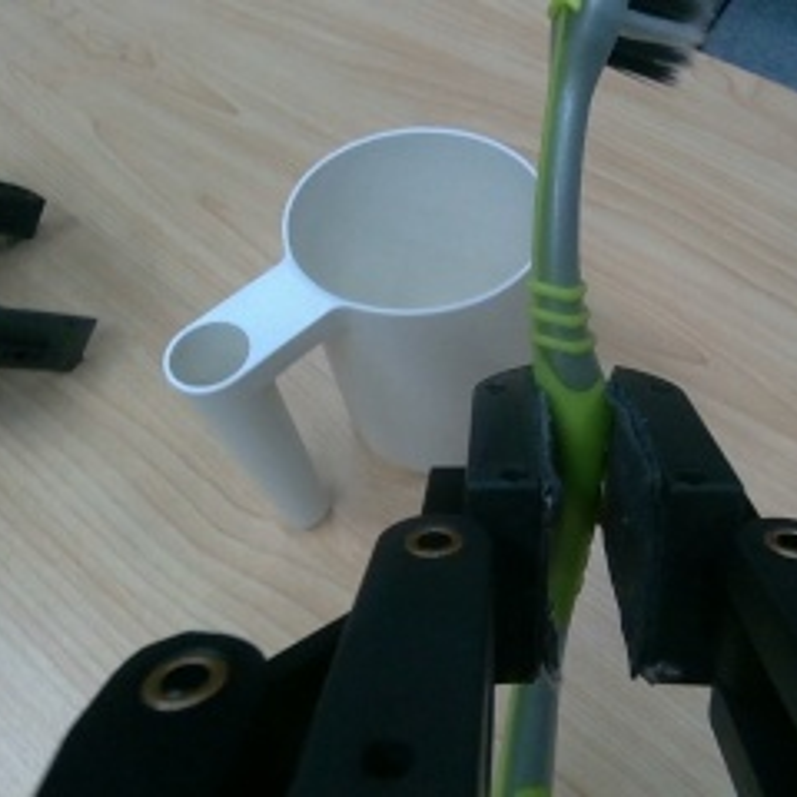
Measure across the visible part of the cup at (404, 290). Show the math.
Physical size ≈ 12.2 cm
Edges: (257, 475), (516, 151)
Apparent size = √((516 - 257)² + (475 - 151)²) = 415 px
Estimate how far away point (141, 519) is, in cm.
25.7
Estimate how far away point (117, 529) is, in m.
0.255
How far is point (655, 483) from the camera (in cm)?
7.8
